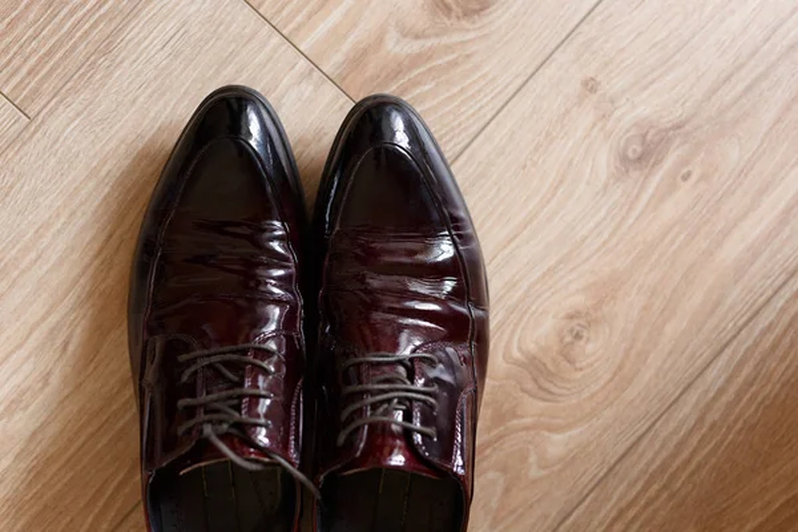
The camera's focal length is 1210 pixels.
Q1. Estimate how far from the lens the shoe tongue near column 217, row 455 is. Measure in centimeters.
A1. 67.1 cm from the camera.

